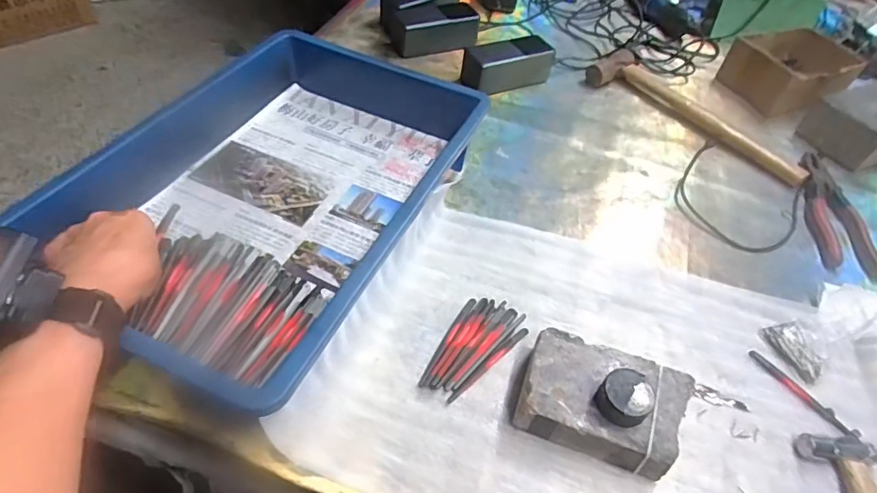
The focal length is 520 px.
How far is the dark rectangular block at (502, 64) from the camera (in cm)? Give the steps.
Endpoints: (460, 74), (555, 56)
Actual size: about 14.0 cm
Size in pixels = sqrt((555 - 460)^2 + (74 - 56)^2) = 97 px
Depth = focal length * actual size / size in pixels = 520 * 14.0 / 97 = 75.1 cm
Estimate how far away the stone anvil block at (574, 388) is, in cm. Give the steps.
Endpoints: (519, 384), (678, 444)
Actual size: about 13.4 cm
Size in pixels = sqrt((678 - 519)^2 + (444 - 384)^2) = 170 px
Depth = focal length * actual size / size in pixels = 520 * 13.4 / 170 = 41.0 cm
